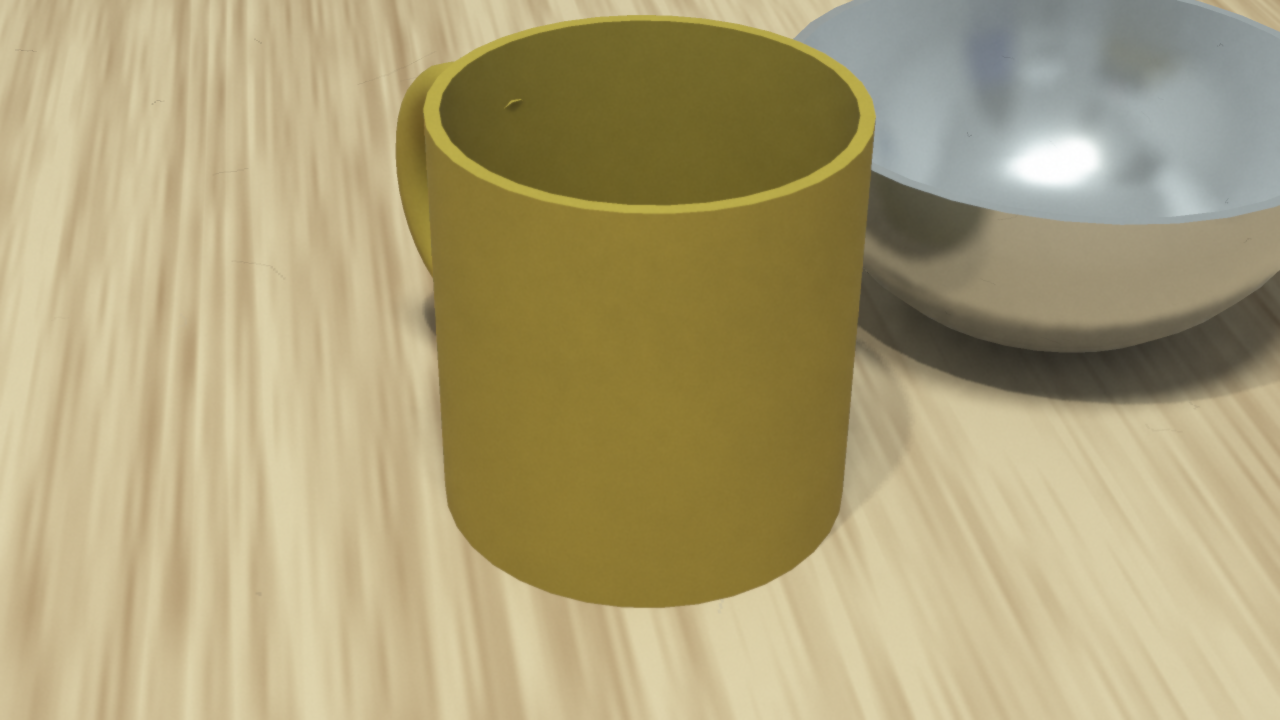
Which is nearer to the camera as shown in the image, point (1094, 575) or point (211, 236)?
point (1094, 575)

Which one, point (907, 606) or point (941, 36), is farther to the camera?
point (941, 36)

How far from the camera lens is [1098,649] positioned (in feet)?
1.22

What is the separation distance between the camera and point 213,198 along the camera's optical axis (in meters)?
0.52

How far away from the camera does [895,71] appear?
509 mm

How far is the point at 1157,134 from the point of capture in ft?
1.67

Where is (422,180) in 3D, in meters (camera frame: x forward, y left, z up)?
(0.431, 0.050, 0.041)

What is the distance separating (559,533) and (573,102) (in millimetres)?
96

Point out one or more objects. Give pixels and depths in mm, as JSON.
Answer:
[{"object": "bowl", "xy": [1066, 148], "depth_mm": 517}]

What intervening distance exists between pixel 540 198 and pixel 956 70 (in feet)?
0.71

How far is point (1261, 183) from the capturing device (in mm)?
480

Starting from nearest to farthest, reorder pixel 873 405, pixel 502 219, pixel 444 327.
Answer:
pixel 502 219, pixel 444 327, pixel 873 405

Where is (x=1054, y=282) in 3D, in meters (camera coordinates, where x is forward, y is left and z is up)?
(0.411, -0.091, 0.017)

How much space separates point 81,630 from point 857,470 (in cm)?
16.9

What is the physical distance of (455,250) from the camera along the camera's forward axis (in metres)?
0.36

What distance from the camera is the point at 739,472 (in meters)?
0.37

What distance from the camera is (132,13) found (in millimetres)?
628

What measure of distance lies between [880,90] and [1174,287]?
12.2cm
